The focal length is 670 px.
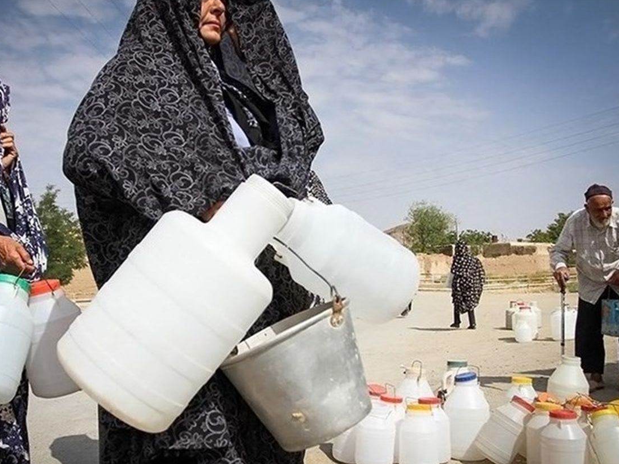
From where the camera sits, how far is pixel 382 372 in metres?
6.05

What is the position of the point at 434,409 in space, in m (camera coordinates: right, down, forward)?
(0.60, 0.85, 3.24)

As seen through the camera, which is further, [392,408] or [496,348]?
[496,348]

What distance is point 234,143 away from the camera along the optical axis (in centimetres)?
146

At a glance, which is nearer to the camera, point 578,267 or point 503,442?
point 503,442

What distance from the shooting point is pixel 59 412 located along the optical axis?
4519 millimetres

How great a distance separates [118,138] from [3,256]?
2.29ft

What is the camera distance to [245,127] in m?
1.59

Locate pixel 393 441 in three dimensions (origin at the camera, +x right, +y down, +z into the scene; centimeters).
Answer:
(40, 99, 318)

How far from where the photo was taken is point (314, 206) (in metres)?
1.42

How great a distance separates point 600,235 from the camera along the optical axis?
495 cm

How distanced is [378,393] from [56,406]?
8.60 ft

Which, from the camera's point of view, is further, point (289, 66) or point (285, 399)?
point (289, 66)

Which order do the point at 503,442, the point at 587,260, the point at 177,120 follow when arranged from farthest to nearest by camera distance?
the point at 587,260 → the point at 503,442 → the point at 177,120

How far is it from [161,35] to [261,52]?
0.28 m

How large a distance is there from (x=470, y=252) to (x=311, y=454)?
8397 millimetres

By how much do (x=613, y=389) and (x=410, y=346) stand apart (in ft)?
10.5

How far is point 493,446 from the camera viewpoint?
3.23 m

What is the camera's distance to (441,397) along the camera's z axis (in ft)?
13.1

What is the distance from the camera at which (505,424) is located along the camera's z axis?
127 inches

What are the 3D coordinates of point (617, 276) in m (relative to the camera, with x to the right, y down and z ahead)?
(2.20, 0.32, 4.83)

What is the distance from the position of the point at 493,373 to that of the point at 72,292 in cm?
2299

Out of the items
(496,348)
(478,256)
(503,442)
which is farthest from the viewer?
(478,256)
